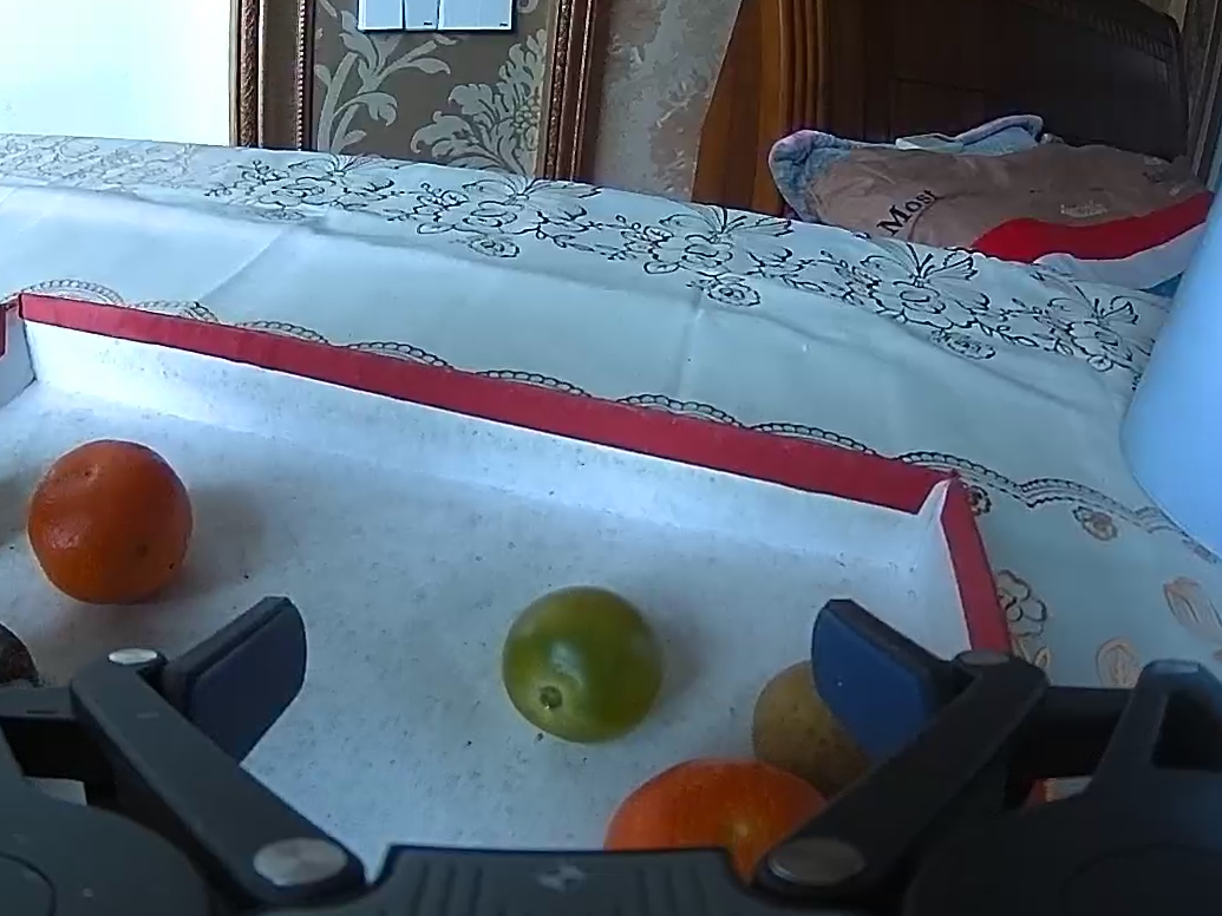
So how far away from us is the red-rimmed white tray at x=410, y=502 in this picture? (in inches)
9.8 in, roughly.

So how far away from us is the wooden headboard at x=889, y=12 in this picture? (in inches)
44.1 in, roughly.

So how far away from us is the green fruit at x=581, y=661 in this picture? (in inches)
6.7 in, roughly.

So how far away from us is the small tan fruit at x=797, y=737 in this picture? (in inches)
6.5 in, roughly.

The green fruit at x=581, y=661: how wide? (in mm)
33 mm wide.

